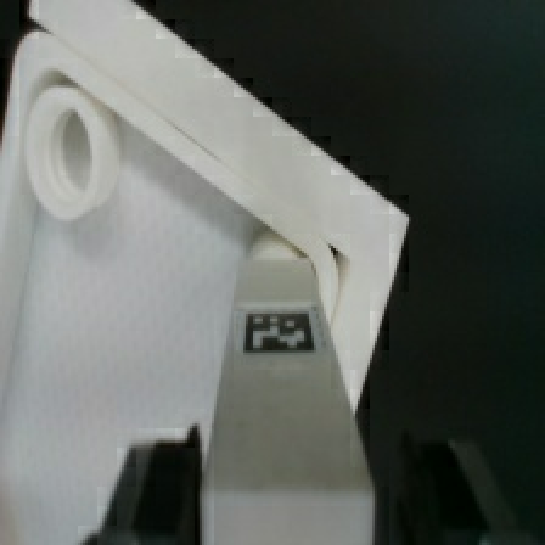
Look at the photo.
1. how far is it the point at (20, 246) to the point at (215, 188)
Measure in centimeters.
10.1 cm
2. Distance from camera to the point at (217, 32): does it exceed 15 cm? (Y/N)
Y
3. Find the real distance, not the image one, between the point at (215, 295) and the point at (144, 295). Measure in centimeters.
3.8 cm
4. What's the distance from my viewpoint to the point at (20, 246)? Measure in centimeters.
19.8 cm
5. what is distance between the point at (465, 268) and the point at (305, 356)
Measure in centimeters.
14.1 cm
6. What's the depth to the point at (305, 356)? Measure in centimeters.
10.2 cm
7. Can you tell how far the point at (465, 268) is from the camera? Measure in centimeters.
20.7 cm
8. Distance of the point at (215, 295) from camera < 40 cm? (Y/N)
Y
